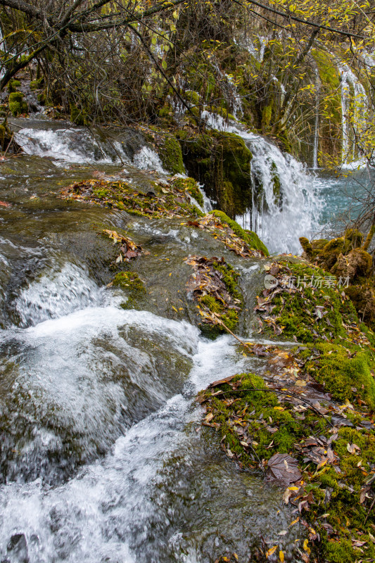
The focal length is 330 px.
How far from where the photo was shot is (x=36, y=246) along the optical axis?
4430 mm

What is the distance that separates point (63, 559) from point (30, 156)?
8.83m

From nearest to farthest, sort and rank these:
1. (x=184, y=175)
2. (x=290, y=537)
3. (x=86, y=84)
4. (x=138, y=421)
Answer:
(x=290, y=537) → (x=138, y=421) → (x=86, y=84) → (x=184, y=175)

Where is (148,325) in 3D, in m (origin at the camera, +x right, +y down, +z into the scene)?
(-0.45, 0.51, 3.91)

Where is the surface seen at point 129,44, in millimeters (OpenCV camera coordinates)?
(-1328, -5448, 7699)

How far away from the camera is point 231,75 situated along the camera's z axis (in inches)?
267

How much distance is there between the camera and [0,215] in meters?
5.28

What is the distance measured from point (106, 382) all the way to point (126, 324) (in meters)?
0.95

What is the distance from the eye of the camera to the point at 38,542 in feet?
6.59

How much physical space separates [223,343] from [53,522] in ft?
8.19

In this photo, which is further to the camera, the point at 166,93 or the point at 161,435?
the point at 166,93

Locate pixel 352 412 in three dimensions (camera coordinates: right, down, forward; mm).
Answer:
(1289, 1018, 2609)

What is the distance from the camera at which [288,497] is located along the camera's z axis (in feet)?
6.72

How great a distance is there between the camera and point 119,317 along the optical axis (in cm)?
393

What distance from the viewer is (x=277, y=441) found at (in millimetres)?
2414

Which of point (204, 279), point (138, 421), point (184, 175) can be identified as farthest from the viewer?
point (184, 175)

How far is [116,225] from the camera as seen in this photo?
5.58 metres

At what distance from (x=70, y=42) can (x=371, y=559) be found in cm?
652

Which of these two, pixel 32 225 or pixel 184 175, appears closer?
pixel 32 225

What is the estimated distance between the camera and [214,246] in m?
5.43

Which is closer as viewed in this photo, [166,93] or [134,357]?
[134,357]

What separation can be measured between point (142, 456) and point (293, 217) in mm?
11852

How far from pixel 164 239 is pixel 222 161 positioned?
6.59 metres
